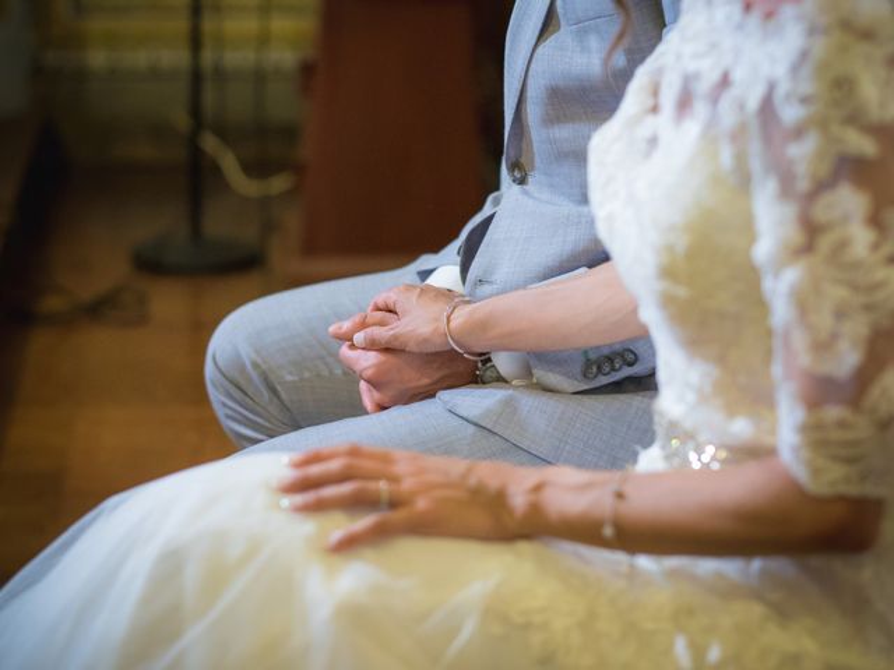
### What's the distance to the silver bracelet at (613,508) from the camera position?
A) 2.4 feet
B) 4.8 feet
B

